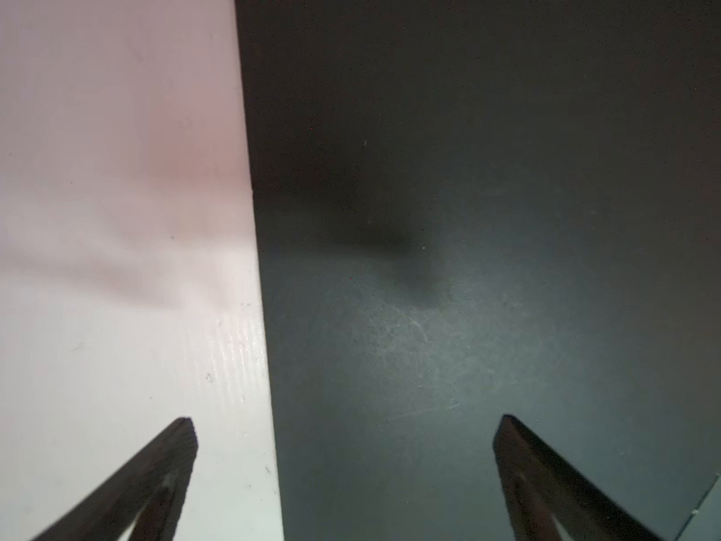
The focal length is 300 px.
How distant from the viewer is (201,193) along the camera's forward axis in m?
0.100

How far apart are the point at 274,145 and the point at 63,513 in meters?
0.215

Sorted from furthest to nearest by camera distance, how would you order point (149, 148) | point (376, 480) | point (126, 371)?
point (376, 480) > point (126, 371) > point (149, 148)

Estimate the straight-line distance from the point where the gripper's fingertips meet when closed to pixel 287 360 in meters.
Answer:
0.043

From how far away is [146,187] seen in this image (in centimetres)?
9.8

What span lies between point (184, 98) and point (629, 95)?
5.56 inches

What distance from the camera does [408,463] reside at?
15.8cm

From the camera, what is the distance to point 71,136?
0.090 meters

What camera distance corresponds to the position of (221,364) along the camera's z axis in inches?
4.98

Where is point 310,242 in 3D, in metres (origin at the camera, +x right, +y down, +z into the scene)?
(-0.019, -0.010, 0.110)

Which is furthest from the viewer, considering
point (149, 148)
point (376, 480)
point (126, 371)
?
point (376, 480)

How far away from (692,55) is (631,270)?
68mm

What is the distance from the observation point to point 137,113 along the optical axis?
0.295 feet

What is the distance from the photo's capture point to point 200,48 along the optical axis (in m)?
0.085

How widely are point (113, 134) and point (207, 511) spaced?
0.582 feet

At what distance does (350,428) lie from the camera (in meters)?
0.146

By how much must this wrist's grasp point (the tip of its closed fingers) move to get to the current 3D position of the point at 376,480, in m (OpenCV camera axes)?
(0.016, 0.053, 0.066)

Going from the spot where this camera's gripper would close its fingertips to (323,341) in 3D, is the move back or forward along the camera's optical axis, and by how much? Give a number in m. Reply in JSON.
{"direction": "forward", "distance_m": 0.032}

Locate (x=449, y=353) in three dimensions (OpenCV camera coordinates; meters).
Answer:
(0.038, 0.034, 0.135)

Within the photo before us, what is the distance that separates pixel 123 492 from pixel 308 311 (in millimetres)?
72

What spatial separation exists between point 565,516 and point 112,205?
0.152m

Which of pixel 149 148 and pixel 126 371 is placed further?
pixel 126 371

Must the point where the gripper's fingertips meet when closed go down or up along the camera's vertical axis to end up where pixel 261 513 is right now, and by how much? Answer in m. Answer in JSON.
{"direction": "down", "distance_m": 0.075}

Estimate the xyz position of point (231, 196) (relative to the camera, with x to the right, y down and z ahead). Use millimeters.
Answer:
(-45, -24, 102)

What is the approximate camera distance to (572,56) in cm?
9.7

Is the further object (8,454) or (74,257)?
(8,454)
